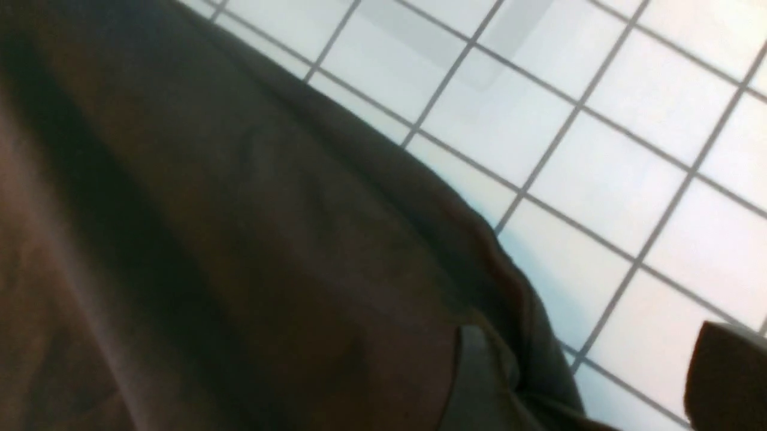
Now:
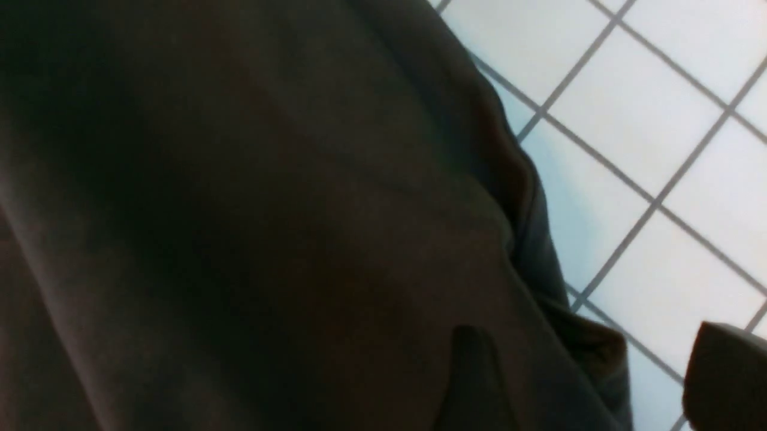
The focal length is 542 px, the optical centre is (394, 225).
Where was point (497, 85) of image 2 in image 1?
[482, 172]
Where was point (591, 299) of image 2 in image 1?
[589, 356]
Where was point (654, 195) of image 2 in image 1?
[635, 255]
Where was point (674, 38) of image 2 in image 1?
[633, 115]
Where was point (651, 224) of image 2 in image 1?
[635, 281]
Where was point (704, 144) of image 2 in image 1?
[673, 206]
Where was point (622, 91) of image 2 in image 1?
[592, 167]
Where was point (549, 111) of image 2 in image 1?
[529, 191]
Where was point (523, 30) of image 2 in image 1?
[499, 124]
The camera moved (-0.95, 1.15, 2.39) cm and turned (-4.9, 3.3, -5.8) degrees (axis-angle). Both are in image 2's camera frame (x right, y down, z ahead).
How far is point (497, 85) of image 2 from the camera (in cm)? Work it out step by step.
Match in image 1: (482, 172)
Lens distortion: small
Corrected for the turn = (482, 172) rotated by (4.9, -3.3, 5.8) degrees = (458, 133)
Shift in y = 133 − 85 = 48 px
Pixels from centre = 133 − 225 = -92 px
Depth = (focal length × move down − pixels from centre × move ahead) ÷ shift = (542 × 1.15 − (-92) × 2.39) ÷ 48 = (623.3 − (-219.88)) ÷ 48 = 843.18 ÷ 48 = 17.6 cm
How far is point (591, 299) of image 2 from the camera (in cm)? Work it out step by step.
Match in image 1: (589, 356)
Lens distortion: small
Corrected for the turn = (589, 356) rotated by (4.9, -3.3, 5.8) degrees = (540, 323)
Shift in x = 540 − 591 = -51 px
Pixels from centre = 540 − 394 = 146 px
Depth = (focal length × move right − pixels from centre × move ahead) ÷ shift = (542 × (-0.95) − 146 × 2.39) ÷ (-51) = (-514.9 − 348.94) ÷ (-51) = -863.84 ÷ (-51) = 16.9 cm
